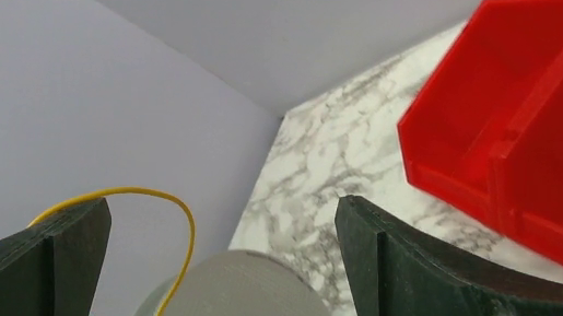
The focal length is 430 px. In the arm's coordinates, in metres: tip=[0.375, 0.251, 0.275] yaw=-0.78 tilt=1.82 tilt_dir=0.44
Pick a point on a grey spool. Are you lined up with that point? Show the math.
Grey spool: pixel (239, 302)
Going straight down, the gripper lands: below the image
Offset right in the image ≈ -0.150 m
Offset up in the image ≈ 0.150 m
Image right, in the arm's axes = (cos(yaw), sin(yaw)) = (cos(-0.78), sin(-0.78)) = (0.711, -0.703)
Image up, in the arm's axes = (-sin(yaw), cos(yaw)) = (0.703, 0.711)
Move = offset right × image right + offset up × image up = -0.150 × (0.711, -0.703) + 0.150 × (0.703, 0.711) = (-0.001, 0.212) m
New position = tip + move = (0.375, 0.251) + (-0.001, 0.212) = (0.374, 0.463) m
Distance to move = √((-0.001)² + 0.212²) = 0.212 m
Lined up (within 0.02 m)? 0.212 ≥ 0.02, so no
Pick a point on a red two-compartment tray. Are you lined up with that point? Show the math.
Red two-compartment tray: pixel (478, 141)
Going straight down, the gripper lands: below the image
Offset right in the image ≈ 0.073 m
Offset up in the image ≈ 0.246 m
Image right, in the arm's axes = (cos(yaw), sin(yaw)) = (cos(-0.78), sin(-0.78)) = (0.711, -0.703)
Image up, in the arm's axes = (-sin(yaw), cos(yaw)) = (0.703, 0.711)
Move = offset right × image right + offset up × image up = 0.073 × (0.711, -0.703) + 0.246 × (0.703, 0.711) = (0.225, 0.124) m
New position = tip + move = (0.375, 0.251) + (0.225, 0.124) = (0.600, 0.375) m
Distance to move = √(0.225² + 0.124²) = 0.257 m
Lined up (within 0.02 m)? 0.257 ≥ 0.02, so no
